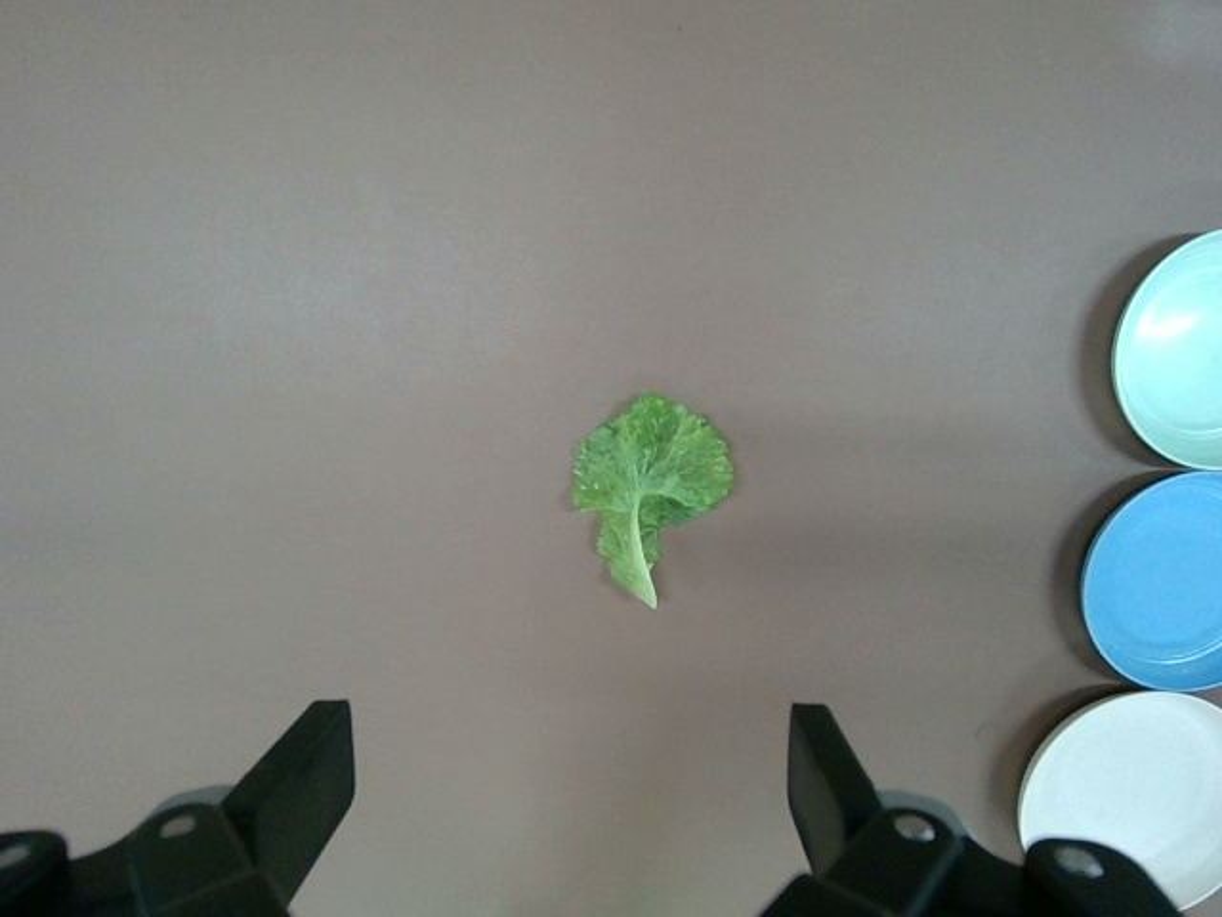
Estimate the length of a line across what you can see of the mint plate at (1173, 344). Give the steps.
Real span ≈ 16.7 cm
Edges: (1166, 256), (1166, 459)
Span in pixels = 459 − 256 = 203 px
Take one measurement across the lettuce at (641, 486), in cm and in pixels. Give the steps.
Real span ≈ 14.5 cm
Edges: (599, 553), (692, 409)
Span in pixels = √((692 − 599)² + (553 − 409)²) = 171 px
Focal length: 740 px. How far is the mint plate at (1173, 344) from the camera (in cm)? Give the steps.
Distance = focal length × real span / span in pixels = 740 × 16.7 / 203 = 60.9 cm
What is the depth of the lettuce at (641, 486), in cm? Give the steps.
Distance = focal length × real span / span in pixels = 740 × 14.5 / 171 = 62.7 cm
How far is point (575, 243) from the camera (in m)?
0.593
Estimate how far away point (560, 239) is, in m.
0.592
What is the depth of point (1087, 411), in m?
0.631
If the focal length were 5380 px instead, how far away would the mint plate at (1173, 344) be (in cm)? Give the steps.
Distance = focal length × real span / span in pixels = 5380 × 16.7 / 203 = 442.6 cm
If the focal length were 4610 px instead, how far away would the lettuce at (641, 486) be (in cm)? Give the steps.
Distance = focal length × real span / span in pixels = 4610 × 14.5 / 171 = 390.9 cm
